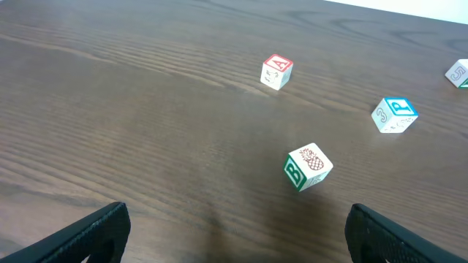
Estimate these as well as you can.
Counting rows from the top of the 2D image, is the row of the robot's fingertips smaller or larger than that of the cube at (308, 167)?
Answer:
larger
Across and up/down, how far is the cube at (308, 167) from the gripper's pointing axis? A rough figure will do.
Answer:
right 0.06 meters / down 0.05 meters
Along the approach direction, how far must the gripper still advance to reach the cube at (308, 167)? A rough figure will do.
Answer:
approximately 0.10 meters
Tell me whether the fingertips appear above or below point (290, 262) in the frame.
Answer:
above
